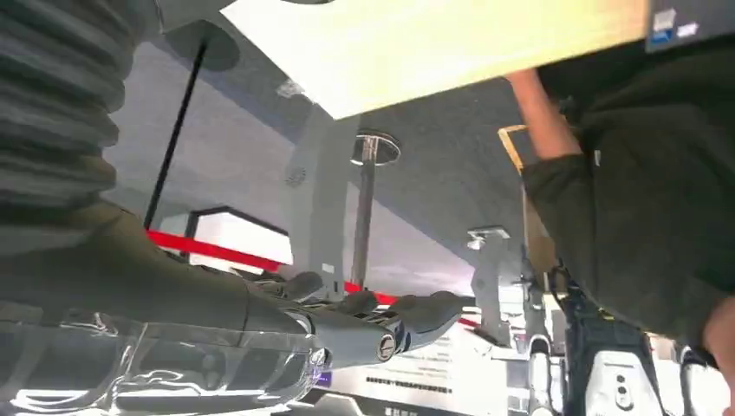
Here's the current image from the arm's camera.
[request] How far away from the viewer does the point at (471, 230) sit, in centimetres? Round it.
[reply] About 353 cm.
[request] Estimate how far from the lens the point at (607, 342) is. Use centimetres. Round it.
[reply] I'd estimate 154 cm.
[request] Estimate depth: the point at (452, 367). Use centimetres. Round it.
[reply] About 668 cm from the camera.
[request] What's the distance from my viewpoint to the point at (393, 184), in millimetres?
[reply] The point at (393, 184) sits about 2751 mm away.
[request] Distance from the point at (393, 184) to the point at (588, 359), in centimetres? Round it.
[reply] It comes to 162 cm.
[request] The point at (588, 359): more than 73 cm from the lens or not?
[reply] yes
